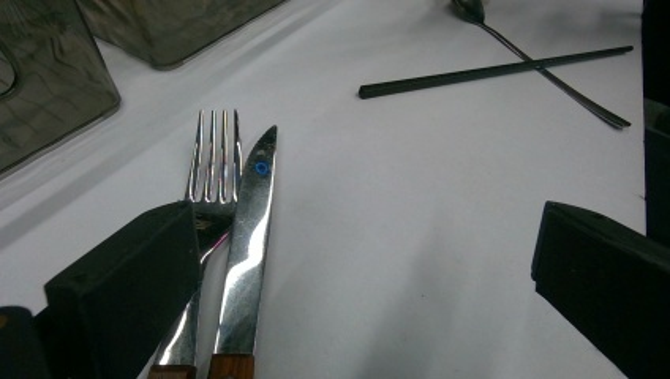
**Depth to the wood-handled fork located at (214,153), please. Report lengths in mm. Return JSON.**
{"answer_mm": 165}

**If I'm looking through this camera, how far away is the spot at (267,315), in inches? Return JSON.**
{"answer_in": 4.9}

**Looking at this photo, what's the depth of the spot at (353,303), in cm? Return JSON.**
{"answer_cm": 12.9}

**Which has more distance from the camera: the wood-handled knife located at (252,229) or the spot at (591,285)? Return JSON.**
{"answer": "wood-handled knife located at (252,229)"}

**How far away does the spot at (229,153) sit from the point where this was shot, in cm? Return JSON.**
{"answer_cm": 16.6}

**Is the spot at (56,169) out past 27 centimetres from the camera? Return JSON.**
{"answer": false}

